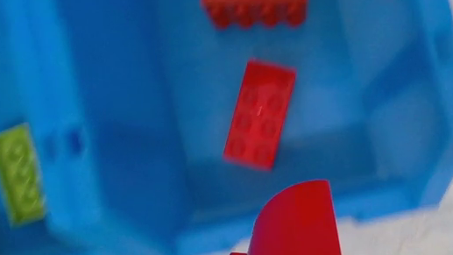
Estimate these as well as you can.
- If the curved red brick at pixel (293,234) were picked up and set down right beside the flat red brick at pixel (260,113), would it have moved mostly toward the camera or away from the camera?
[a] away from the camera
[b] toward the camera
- [a]
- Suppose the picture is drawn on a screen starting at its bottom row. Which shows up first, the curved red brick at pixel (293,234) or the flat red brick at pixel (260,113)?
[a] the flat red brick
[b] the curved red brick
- [b]
